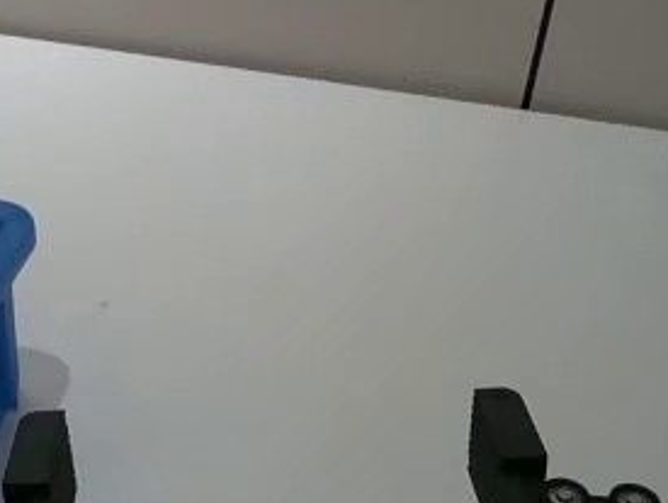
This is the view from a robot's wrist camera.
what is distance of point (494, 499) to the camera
16.5 cm.
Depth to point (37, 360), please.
35.2 cm.
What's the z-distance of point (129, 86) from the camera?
51.3 cm.
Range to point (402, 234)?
43.7 cm.
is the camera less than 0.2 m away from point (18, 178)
No.
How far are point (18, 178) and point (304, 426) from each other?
19.3 cm.
